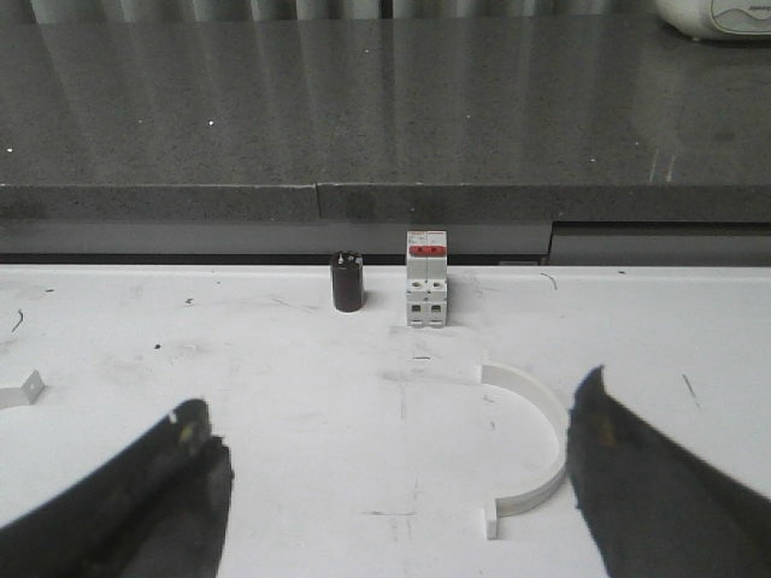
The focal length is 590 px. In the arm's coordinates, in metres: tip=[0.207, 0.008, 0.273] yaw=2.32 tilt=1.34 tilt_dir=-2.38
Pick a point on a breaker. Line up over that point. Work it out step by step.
Breaker: at (427, 246)
Going straight down, the gripper lands: below the image
Error right in the image ~ 0.025 m
Error up in the image ~ 0.358 m
Image right, in the arm's axes = (cos(yaw), sin(yaw)) = (cos(2.32), sin(2.32)) = (-0.681, 0.732)
Image up, in the arm's axes = (-sin(yaw), cos(yaw)) = (-0.732, -0.681)
Move = error right * image right + error up * image up = 0.025 * (-0.681, 0.732) + 0.358 * (-0.732, -0.681) = (-0.279, -0.225) m
New position = tip + move = (0.207, 0.008) + (-0.279, -0.225) = (-0.072, -0.217) m
Length of the move = sqrt((-0.279)**2 + (-0.225)**2) = 0.358 m
Lined up before moving (within 0.02 m)? 0.358 >= 0.02, so no
